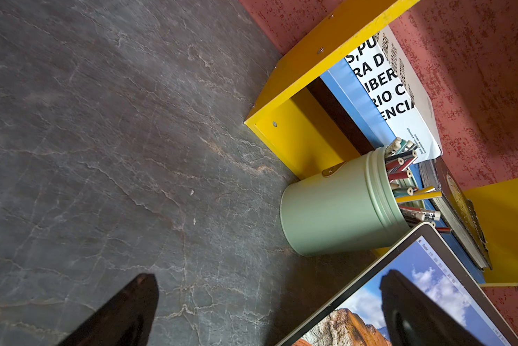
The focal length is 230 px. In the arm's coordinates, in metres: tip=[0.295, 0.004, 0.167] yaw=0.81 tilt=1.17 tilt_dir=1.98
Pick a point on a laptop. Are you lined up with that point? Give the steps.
Laptop: pixel (343, 331)
Where the gripper would land if it went straight down: (138, 292)
Gap right in the picture ≈ 0.169 m
Gap up in the picture ≈ -0.030 m
Picture right, in the arm's axes = (cos(yaw), sin(yaw)) = (cos(0.81), sin(0.81)) = (0.689, 0.724)
Picture up, in the arm's axes = (-sin(yaw), cos(yaw)) = (-0.724, 0.689)
Move = gap right × picture right + gap up × picture up = 0.169 × (0.689, 0.724) + (-0.030) × (-0.724, 0.689) = (0.138, 0.102) m
Target = tip + move = (0.295, 0.004) + (0.138, 0.102) = (0.433, 0.106) m
Length of the move = √(0.138² + 0.102²) = 0.172 m
Lined up (within 0.02 m)? 0.172 ≥ 0.02, so no
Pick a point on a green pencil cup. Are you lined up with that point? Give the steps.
Green pencil cup: pixel (341, 214)
Where the gripper would land if it went straight down: (138, 292)
Gap right in the picture ≈ 0.173 m
Gap up in the picture ≈ 0.075 m
Picture right, in the arm's axes = (cos(yaw), sin(yaw)) = (cos(0.81), sin(0.81)) = (0.689, 0.724)
Picture up, in the arm's axes = (-sin(yaw), cos(yaw)) = (-0.724, 0.689)
Move = gap right × picture right + gap up × picture up = 0.173 × (0.689, 0.724) + 0.075 × (-0.724, 0.689) = (0.065, 0.177) m
Target = tip + move = (0.295, 0.004) + (0.065, 0.177) = (0.360, 0.181) m
Length of the move = √(0.065² + 0.177²) = 0.189 m
Lined up (within 0.02 m)? 0.189 ≥ 0.02, so no
